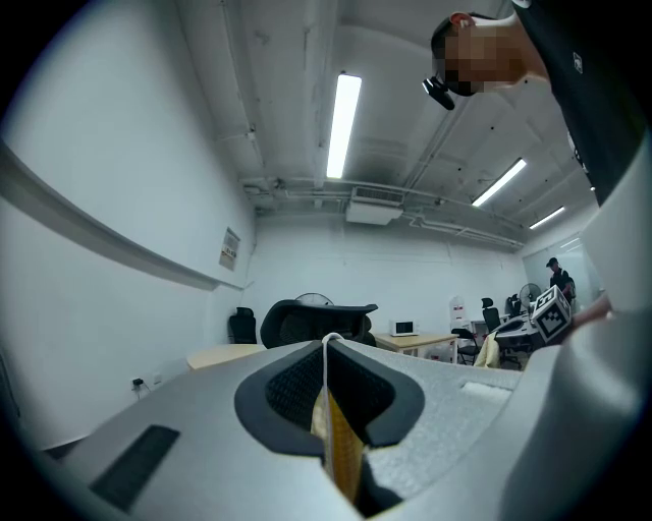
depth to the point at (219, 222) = 1.73 m
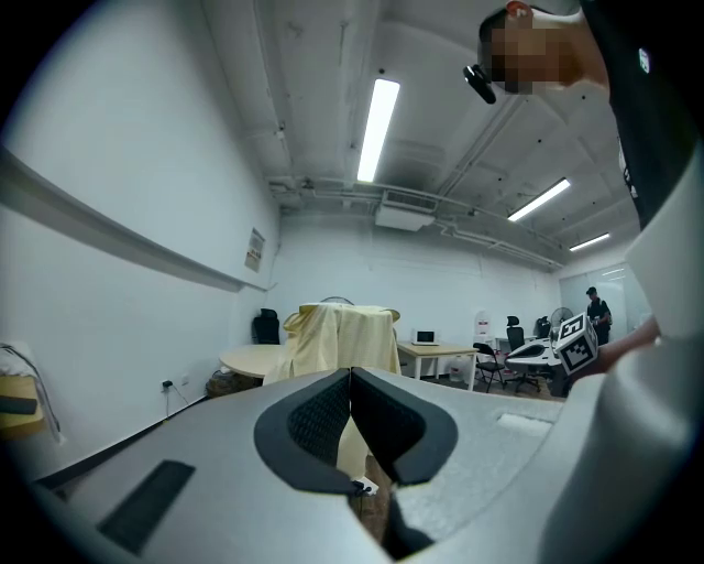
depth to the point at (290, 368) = 0.47 m
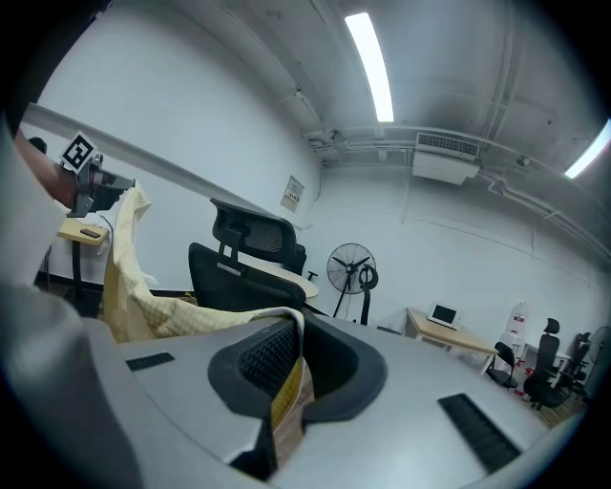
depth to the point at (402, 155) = 2.15 m
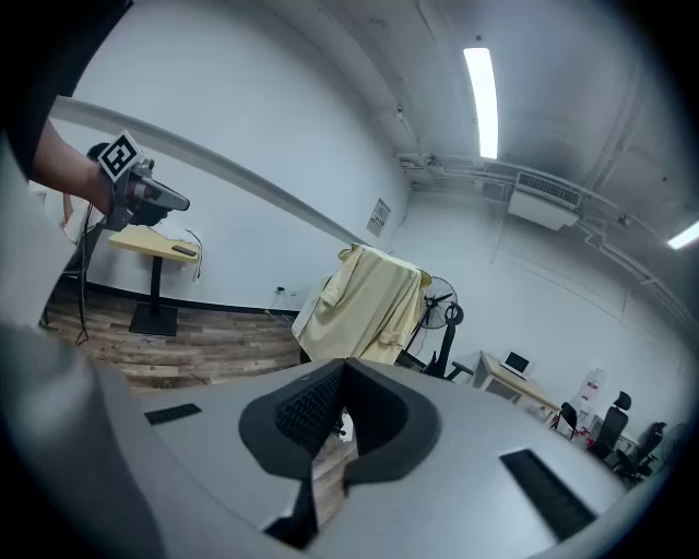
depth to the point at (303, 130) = 1.32 m
